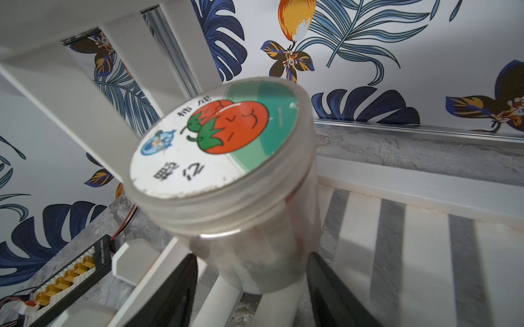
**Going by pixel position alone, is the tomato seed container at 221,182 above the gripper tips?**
Yes.

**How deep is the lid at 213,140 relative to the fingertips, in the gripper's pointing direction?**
Looks like 0.7 cm.

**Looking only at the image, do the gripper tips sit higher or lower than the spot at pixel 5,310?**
The gripper tips are higher in the image.

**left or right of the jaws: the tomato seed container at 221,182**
Confirmed: left.

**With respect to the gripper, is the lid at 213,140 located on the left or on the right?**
Left, I think.

